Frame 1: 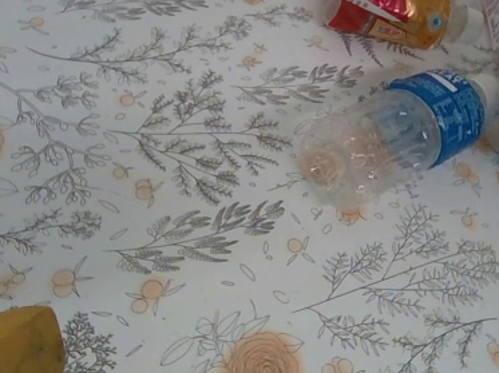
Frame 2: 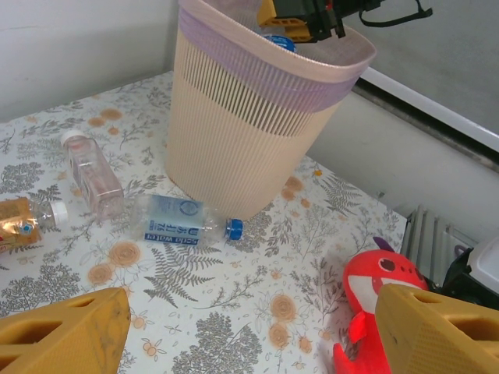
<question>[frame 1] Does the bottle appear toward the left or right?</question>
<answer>Right.</answer>
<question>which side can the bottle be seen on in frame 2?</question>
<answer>Left.</answer>
